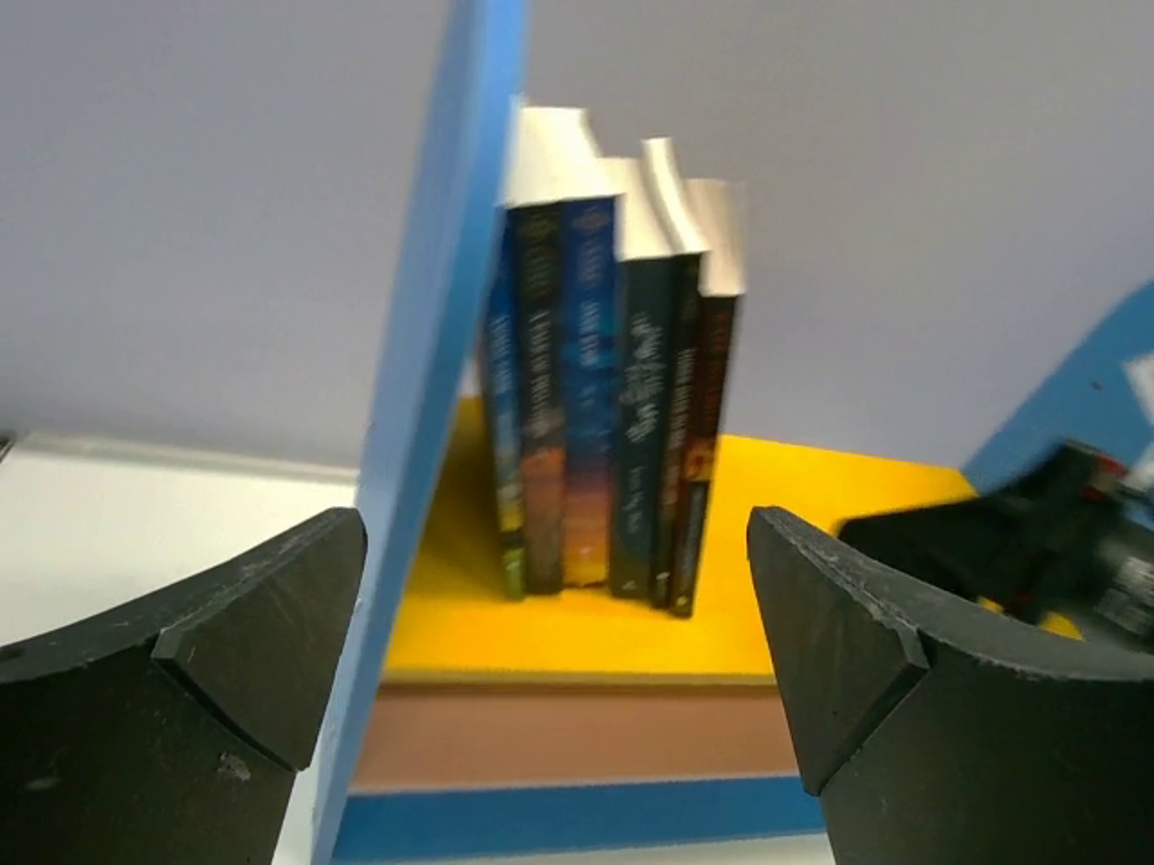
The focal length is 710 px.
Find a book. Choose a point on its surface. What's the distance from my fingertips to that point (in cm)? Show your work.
Where the fingertips would meet: pixel (554, 519), depth ≈ 14.9 cm
Book: pixel (642, 247), depth ≈ 27.3 cm
Ahead = object depth − fingertip depth = 27.3 − 14.9 = 12.4 cm
Right of the fingertips ≈ 2.9 cm
Down from the fingertips ≈ -9.2 cm
Distance = √(ahead² + right² + down²) = √(12.4² + 2.9² + (-9.2)²) = 15.7 cm
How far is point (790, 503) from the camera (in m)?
0.49
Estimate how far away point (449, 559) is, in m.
0.37
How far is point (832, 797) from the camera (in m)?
0.10
